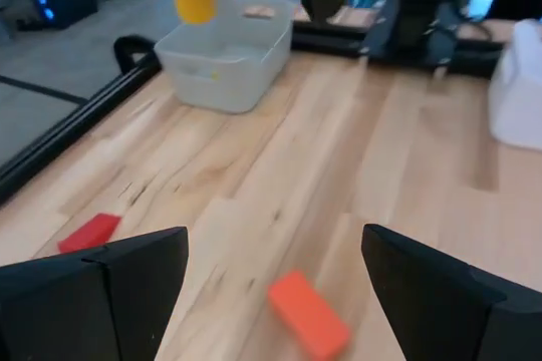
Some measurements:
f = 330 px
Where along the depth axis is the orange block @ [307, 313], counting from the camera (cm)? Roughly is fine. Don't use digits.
Twenty-three centimetres
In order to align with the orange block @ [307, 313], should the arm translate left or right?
Right
